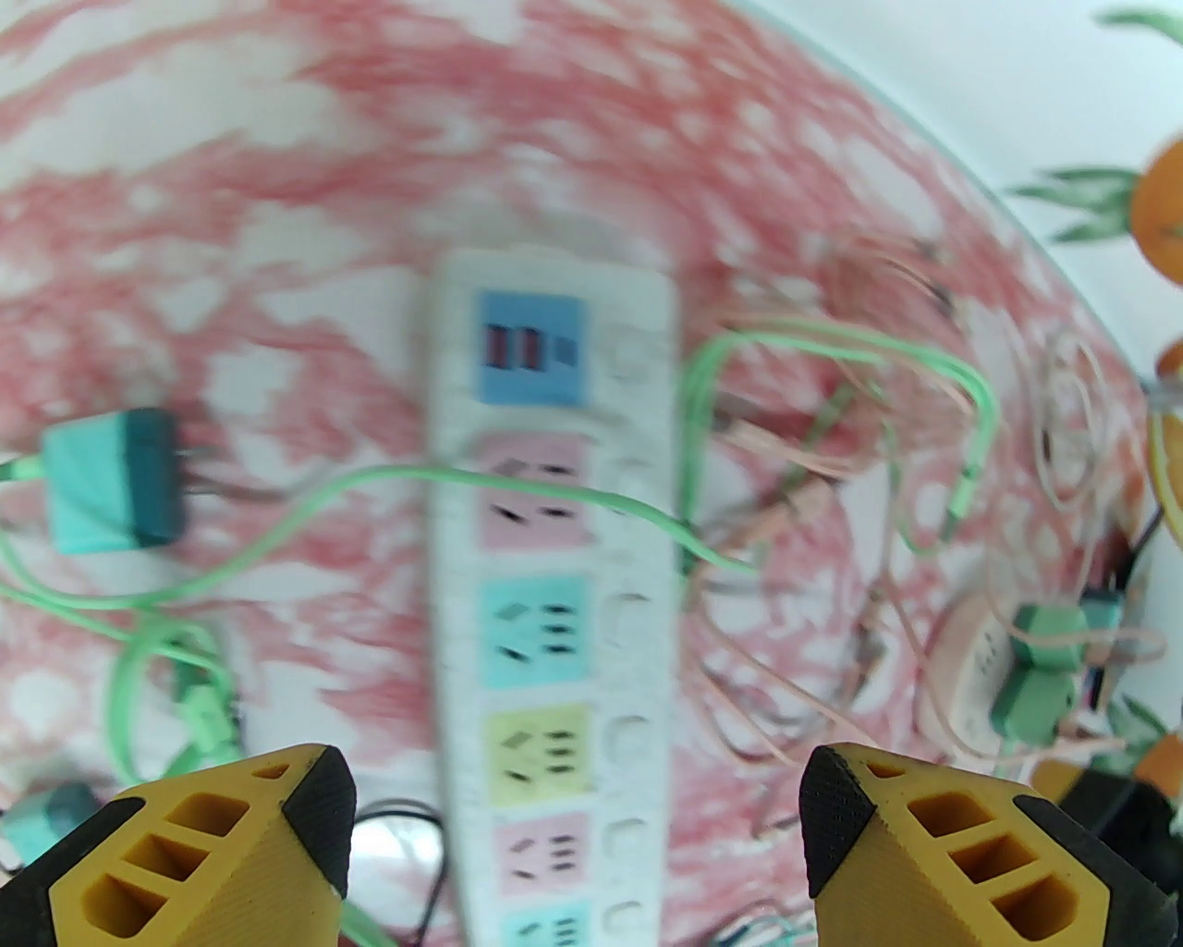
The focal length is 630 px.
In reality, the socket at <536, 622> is 0.034 m wide.
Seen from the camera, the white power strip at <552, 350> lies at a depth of 0.184 m.
